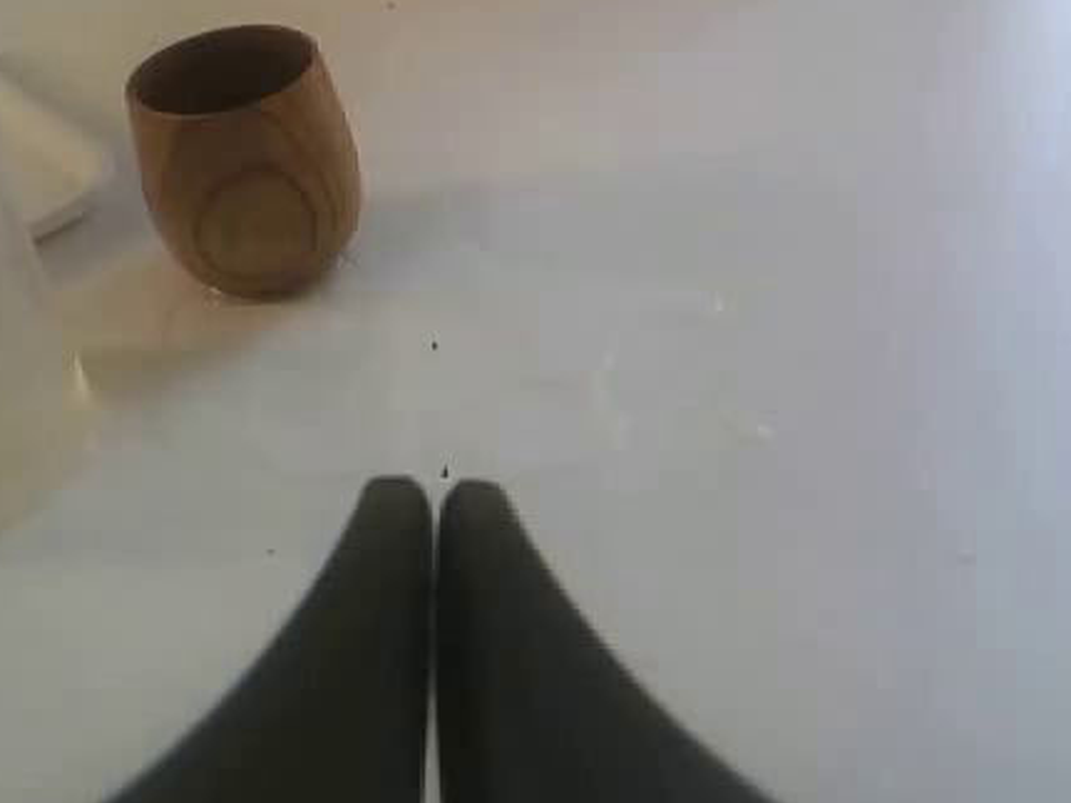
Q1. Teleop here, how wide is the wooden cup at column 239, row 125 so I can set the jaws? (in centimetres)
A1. roughly 7.9 centimetres

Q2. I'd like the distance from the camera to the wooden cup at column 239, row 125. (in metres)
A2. roughly 0.415 metres

